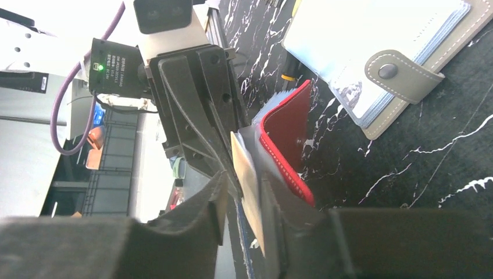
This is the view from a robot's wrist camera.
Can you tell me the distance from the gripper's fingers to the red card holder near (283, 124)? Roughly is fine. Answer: about 0.05 meters
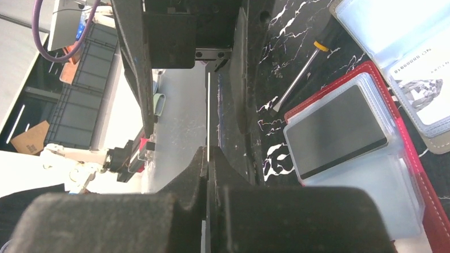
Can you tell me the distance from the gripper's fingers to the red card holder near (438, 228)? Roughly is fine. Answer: about 0.15 meters
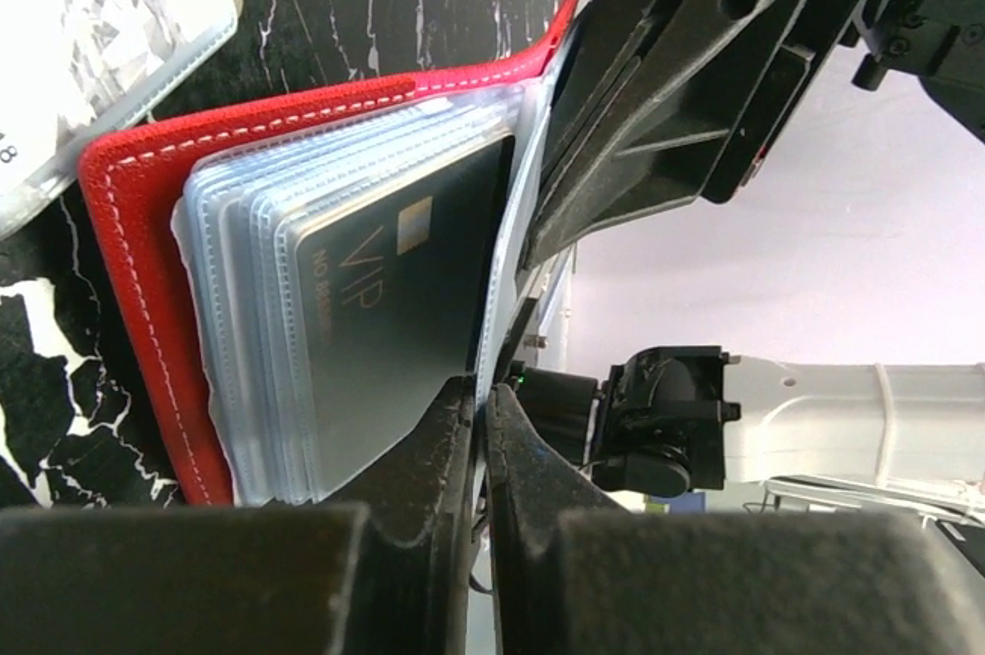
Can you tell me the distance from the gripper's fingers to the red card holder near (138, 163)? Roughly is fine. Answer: about 0.08 meters
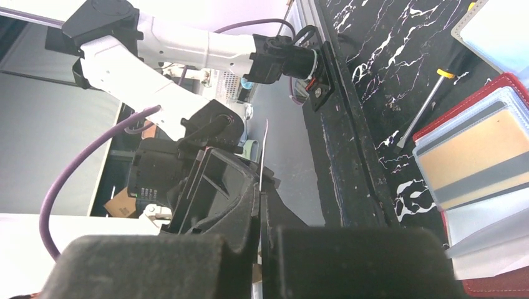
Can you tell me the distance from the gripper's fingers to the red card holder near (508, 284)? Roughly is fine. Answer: about 0.20 meters
